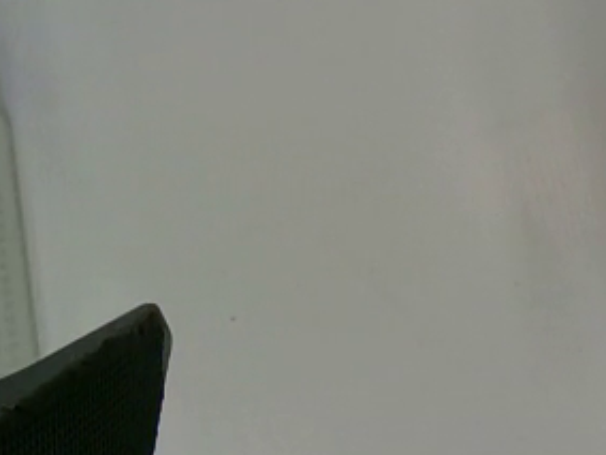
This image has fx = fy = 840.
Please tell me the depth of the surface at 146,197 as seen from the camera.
511mm
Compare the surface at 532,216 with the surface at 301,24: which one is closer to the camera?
the surface at 532,216
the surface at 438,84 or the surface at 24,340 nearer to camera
the surface at 438,84
